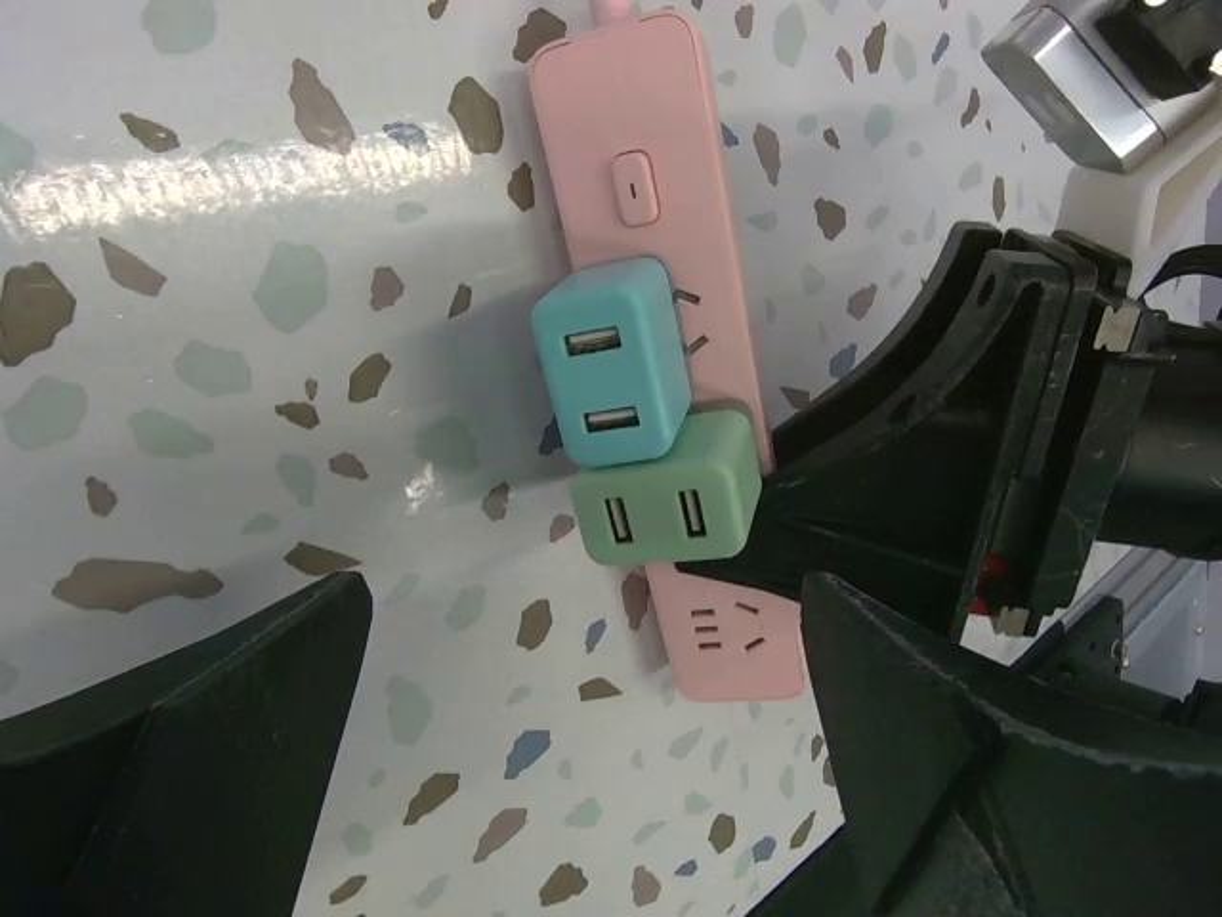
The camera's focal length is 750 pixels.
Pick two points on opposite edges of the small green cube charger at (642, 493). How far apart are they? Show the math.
Physical span ≈ 4.8 cm
Edge pixels: (573, 502), (761, 479)
Span in the image = √((761 - 573)² + (502 - 479)²) = 189 px
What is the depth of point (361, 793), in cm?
20.3
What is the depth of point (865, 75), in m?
0.283
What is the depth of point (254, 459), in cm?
17.4
